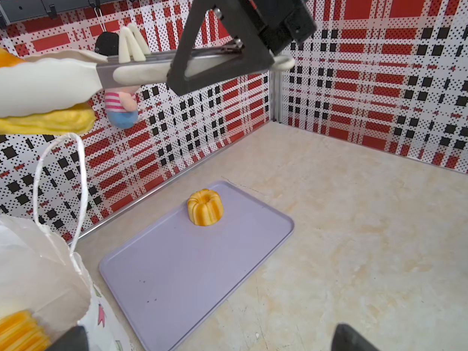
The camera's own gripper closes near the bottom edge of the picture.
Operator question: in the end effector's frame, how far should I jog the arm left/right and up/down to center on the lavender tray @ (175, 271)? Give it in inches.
Move the gripper 2.6 inches left and 10.9 inches down.
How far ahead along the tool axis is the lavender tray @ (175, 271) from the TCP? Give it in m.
Looks like 0.333 metres.
